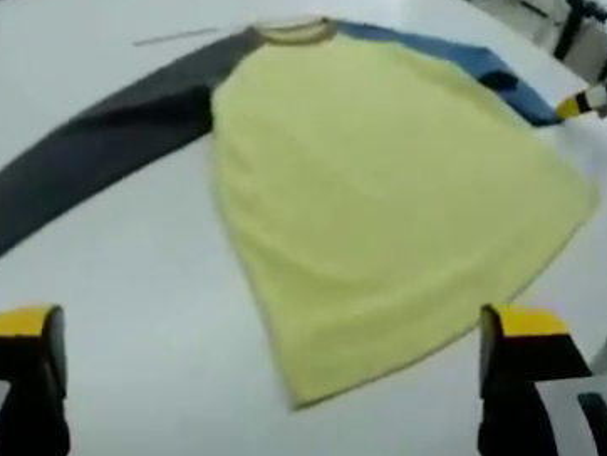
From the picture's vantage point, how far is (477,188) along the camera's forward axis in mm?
286

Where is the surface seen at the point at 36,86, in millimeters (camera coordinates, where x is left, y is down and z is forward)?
(335, -163, 328)

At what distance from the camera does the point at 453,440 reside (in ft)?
0.558

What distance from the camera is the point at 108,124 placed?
0.292 m

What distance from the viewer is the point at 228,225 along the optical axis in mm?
246

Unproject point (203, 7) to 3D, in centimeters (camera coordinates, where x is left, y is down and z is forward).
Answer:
(16.0, -35.4, 48.3)

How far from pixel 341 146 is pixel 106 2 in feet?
1.886

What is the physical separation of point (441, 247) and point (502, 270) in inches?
2.12

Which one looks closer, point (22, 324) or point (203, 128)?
point (22, 324)

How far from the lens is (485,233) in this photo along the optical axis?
25.9cm

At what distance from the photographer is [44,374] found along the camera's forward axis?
6.5 centimetres

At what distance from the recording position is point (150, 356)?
7.33 inches

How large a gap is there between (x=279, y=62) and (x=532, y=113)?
33.0 cm

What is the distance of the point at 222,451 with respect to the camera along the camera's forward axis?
0.160 meters

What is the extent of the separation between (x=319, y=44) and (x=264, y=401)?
404 millimetres

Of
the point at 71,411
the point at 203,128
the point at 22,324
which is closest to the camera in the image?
the point at 22,324

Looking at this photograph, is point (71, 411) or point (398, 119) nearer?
point (71, 411)

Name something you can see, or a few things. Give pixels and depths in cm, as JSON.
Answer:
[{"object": "white table", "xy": [123, 319], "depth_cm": 19.6}, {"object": "long grey sleeve", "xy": [72, 160], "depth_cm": 26.1}, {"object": "blue sleeve", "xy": [470, 59], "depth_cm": 43.5}]
